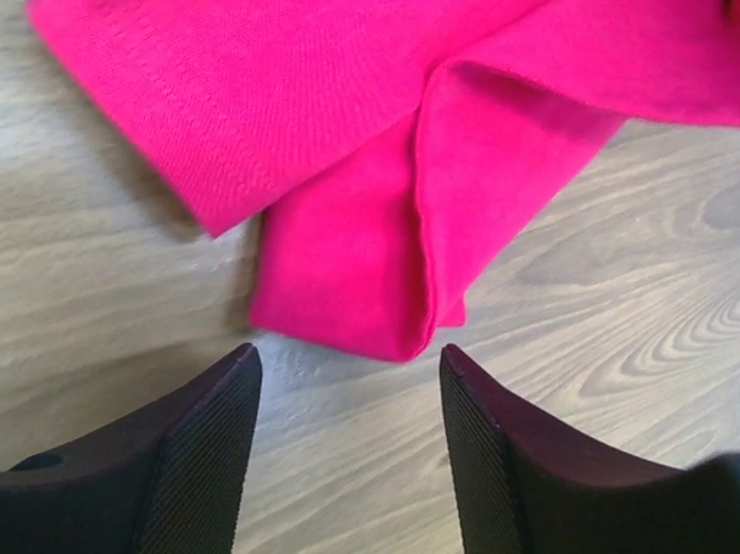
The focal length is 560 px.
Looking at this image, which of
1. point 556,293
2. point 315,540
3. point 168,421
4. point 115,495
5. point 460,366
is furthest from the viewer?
point 556,293

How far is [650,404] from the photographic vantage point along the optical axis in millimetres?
313

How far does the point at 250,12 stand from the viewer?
14.2cm

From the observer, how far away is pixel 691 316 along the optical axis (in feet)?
1.080

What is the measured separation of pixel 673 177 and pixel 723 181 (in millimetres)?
58

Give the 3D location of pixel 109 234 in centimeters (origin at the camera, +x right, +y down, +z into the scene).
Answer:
(-6.9, -1.1, 15.0)

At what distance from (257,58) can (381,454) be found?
142 millimetres

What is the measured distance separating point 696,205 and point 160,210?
0.295 m

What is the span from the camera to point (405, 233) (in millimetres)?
177

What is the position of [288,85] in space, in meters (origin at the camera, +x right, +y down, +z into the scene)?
(-0.022, -0.051, 0.149)

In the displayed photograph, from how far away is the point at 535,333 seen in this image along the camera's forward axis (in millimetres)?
251

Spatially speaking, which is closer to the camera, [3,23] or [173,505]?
[173,505]

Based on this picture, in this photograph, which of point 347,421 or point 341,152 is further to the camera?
point 347,421

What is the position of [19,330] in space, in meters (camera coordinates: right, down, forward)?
(-0.088, 0.014, 0.140)

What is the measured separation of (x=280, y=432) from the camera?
18.4cm

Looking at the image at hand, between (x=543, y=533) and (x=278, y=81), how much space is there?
4.94 inches

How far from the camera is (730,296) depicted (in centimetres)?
35.5

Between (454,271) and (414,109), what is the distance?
0.053 meters

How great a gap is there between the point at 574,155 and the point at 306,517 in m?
0.168

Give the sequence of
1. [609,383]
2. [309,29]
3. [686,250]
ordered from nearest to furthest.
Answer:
[309,29], [609,383], [686,250]

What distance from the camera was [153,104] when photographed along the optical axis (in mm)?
135

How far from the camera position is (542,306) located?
9.92 inches

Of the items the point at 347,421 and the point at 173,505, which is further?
the point at 347,421
